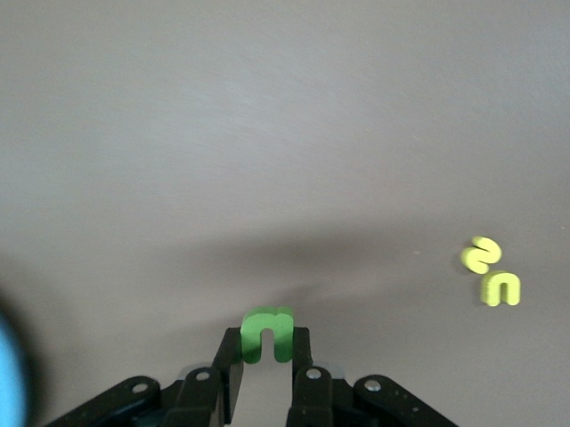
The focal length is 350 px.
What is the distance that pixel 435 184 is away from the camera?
23.6 cm

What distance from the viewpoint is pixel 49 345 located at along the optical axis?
24.1cm

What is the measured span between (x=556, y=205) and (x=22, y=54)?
1.221ft

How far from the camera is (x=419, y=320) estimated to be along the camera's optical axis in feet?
0.81

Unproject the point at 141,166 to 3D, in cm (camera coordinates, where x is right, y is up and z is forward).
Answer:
(-9.8, 3.4, 23.0)

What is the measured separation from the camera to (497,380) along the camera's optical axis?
0.25 meters

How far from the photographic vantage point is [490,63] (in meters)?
0.23

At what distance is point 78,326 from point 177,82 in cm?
18.2

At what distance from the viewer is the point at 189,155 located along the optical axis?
230 mm

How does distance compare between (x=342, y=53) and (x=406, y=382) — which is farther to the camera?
(x=406, y=382)

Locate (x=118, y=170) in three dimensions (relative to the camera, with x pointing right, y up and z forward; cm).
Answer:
(-11.4, 3.2, 23.0)

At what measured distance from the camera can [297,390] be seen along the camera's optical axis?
109mm

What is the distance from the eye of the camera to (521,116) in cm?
23.3

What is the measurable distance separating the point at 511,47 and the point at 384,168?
11.6 cm

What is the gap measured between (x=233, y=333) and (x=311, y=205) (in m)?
0.11

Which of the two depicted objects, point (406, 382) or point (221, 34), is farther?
point (406, 382)
